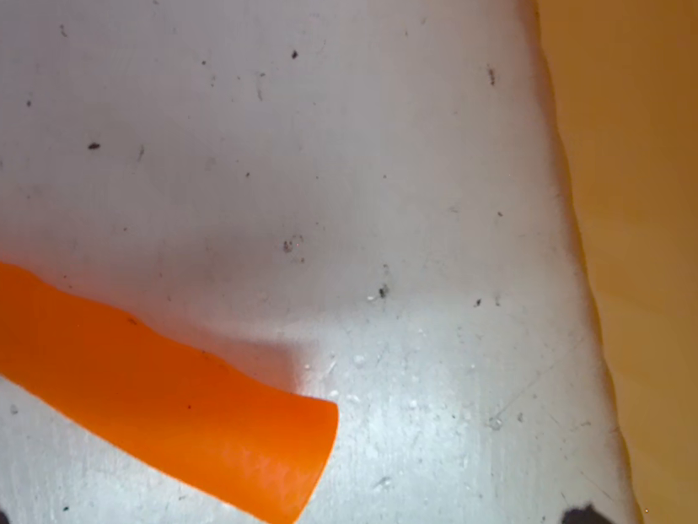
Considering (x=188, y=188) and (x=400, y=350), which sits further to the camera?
(x=400, y=350)

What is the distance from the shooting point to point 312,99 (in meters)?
0.15

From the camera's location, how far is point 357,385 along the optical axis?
16.6 cm

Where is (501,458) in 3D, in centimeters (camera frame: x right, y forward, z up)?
(4.5, 18.8, -5.6)

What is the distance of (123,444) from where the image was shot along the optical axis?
0.14 m

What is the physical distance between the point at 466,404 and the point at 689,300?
0.07 metres

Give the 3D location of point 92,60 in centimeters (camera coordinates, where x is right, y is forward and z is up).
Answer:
(-6.2, 12.7, 4.6)

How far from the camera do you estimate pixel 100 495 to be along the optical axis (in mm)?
145

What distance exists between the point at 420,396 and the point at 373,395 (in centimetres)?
1.5

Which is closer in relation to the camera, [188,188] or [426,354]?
[188,188]

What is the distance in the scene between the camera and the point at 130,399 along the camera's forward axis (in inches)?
5.14

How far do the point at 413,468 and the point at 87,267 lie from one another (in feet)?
0.36

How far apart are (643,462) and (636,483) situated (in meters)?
0.01

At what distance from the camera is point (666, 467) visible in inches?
6.80

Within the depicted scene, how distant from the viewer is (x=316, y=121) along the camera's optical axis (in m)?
0.15

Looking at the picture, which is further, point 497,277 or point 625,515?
point 625,515

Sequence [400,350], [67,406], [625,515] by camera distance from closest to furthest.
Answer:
[67,406] → [400,350] → [625,515]

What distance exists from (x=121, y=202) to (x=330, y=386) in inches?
2.94

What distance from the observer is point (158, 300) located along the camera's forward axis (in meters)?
0.14

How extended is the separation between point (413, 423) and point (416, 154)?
7.4 cm

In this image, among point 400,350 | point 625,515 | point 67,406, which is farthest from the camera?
point 625,515

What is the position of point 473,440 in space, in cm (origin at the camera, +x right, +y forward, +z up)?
(3.6, 18.3, -5.0)

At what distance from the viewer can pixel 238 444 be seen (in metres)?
0.14
